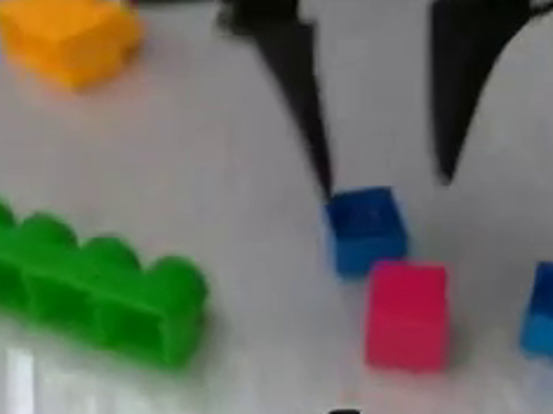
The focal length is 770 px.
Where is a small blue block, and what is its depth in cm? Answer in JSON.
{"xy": [365, 222], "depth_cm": 32.6}
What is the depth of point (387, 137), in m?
0.399
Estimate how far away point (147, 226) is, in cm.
35.3
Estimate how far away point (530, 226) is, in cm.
35.8
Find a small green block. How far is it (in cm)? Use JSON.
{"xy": [78, 285], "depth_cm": 28.4}
